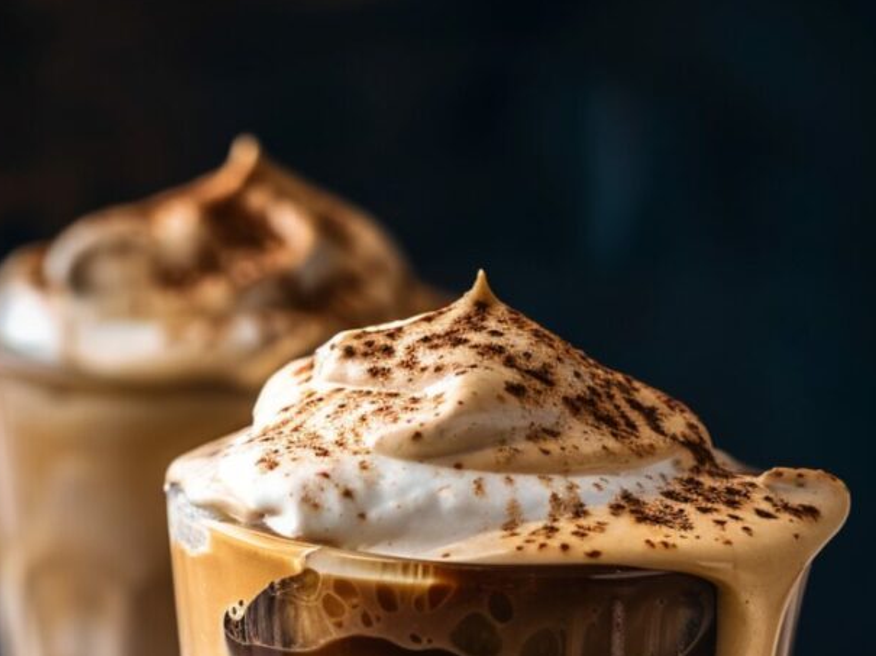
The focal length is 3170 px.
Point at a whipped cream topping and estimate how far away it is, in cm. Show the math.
Location: (530, 490)
Edges: (265, 388), (799, 590)
Apparent span = √((799 − 265)² + (590 − 388)²) = 571 px
Actual span ≈ 7.4 cm
Depth = focal length × actual span ÷ apparent span = 3170 × 7.4 ÷ 571 = 41.1 cm
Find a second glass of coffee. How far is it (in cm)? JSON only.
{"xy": [96, 506], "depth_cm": 53.3}
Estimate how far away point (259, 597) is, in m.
0.414
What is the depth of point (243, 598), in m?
0.417
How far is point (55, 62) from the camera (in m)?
0.679
